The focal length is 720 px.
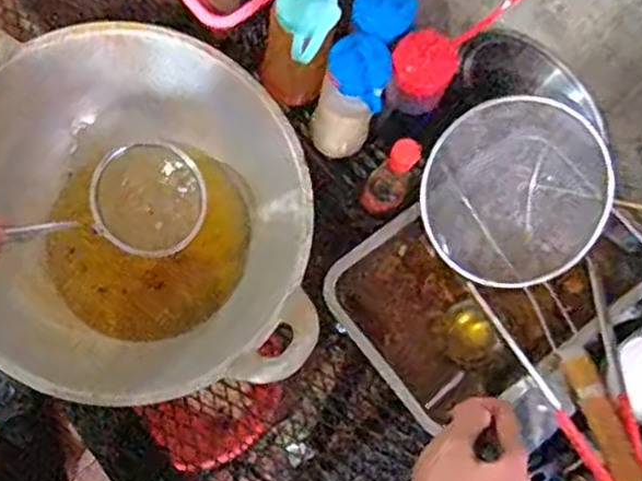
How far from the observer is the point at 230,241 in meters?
0.781

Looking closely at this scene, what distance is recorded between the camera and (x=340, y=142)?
0.821 metres

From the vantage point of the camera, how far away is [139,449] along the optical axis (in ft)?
2.377

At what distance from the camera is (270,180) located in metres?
0.763

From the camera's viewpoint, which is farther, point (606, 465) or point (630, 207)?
point (630, 207)

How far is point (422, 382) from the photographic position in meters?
0.792

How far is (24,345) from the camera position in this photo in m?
0.747

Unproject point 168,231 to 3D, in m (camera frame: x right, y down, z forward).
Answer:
(-0.154, -0.009, 0.708)

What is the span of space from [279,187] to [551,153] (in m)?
0.281

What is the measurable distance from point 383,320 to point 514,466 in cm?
28.3

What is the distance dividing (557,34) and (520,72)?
107 mm

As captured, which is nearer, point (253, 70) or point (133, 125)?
point (133, 125)

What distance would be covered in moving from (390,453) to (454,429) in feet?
0.700

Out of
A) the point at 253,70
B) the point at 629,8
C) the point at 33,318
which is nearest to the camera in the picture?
the point at 629,8

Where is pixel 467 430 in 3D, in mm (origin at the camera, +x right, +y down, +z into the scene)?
(108, 143, 555)

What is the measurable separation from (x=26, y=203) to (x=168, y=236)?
18.3cm

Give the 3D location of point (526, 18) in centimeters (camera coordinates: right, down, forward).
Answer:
(20.7, -22.8, 76.8)

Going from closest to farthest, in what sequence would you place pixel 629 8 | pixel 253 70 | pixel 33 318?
pixel 629 8
pixel 33 318
pixel 253 70

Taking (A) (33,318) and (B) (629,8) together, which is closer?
(B) (629,8)

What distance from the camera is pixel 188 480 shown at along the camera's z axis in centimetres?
73.2

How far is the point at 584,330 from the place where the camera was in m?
0.750

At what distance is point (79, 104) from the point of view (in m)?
0.740

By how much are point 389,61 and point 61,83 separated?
334 millimetres
